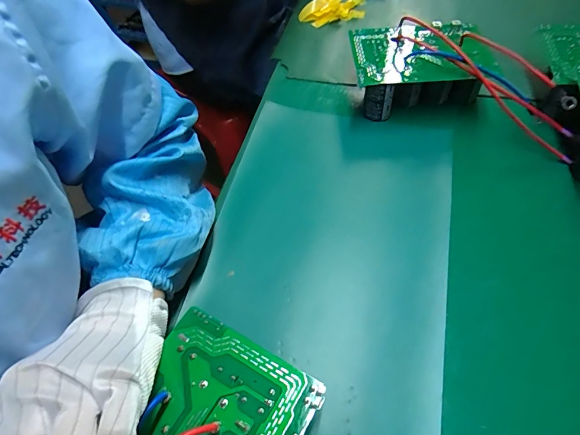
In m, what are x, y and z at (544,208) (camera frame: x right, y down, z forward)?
(0.259, -0.009, 0.359)

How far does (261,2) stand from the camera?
27.59 inches

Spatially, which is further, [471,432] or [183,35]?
[183,35]

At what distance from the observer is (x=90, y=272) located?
0.275 metres

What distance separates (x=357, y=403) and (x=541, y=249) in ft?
0.754

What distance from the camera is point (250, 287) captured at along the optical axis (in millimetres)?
344

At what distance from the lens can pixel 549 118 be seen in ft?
1.289

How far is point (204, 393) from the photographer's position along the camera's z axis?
233 millimetres

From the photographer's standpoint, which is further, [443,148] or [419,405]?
[443,148]

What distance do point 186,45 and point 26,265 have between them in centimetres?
62.8

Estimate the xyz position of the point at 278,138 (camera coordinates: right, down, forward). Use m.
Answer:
(-0.013, -0.097, 0.454)

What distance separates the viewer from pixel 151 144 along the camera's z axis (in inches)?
13.12

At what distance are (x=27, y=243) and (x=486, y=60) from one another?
1.581 ft

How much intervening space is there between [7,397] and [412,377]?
0.821ft

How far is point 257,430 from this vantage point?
0.219 m

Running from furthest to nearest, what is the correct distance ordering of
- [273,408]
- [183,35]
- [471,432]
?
[183,35]
[471,432]
[273,408]

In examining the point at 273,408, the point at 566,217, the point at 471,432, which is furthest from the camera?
the point at 566,217

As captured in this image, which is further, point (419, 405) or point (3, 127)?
point (419, 405)

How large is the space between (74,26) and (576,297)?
1.442 feet

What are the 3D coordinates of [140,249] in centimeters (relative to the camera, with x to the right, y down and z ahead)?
(-11.1, 2.4, 28.1)

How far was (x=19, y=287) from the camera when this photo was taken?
0.207m

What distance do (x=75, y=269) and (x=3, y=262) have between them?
0.059 m

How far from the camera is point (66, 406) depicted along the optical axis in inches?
7.07
